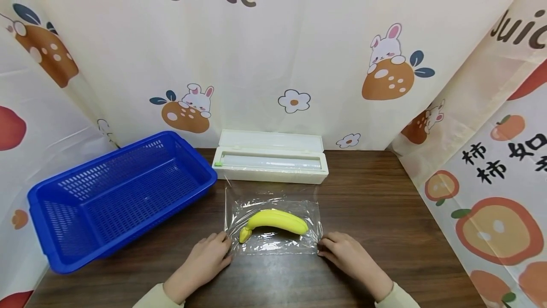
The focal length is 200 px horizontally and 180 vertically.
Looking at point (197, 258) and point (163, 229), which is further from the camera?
point (163, 229)

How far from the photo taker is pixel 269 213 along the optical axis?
0.485m

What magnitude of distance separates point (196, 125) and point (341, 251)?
52.1 centimetres

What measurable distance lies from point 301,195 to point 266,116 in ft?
0.942

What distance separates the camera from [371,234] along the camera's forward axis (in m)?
0.549

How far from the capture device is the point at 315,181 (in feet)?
1.981

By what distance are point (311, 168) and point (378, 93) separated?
0.972ft

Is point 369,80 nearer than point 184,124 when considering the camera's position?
Yes

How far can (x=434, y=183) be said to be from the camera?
59.4cm

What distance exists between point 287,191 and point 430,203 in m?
0.443

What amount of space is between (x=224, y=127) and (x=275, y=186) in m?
0.268

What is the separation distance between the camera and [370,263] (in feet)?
1.347

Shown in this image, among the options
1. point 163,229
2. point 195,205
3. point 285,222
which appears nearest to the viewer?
point 285,222

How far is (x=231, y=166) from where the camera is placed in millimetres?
576

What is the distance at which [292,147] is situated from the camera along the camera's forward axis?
0.639 metres

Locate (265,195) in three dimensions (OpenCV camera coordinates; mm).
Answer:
(-23, 138, 595)

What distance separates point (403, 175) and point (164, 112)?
0.810m

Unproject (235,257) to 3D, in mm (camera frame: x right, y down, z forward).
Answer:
(-92, 280, 484)

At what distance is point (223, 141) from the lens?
62.8 cm

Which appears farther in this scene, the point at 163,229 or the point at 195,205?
the point at 195,205

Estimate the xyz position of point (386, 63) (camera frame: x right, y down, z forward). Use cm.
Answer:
(27.8, -24.9, 49.1)

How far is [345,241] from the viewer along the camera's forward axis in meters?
0.448

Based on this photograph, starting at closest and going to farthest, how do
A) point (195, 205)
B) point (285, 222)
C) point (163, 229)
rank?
point (285, 222) → point (163, 229) → point (195, 205)
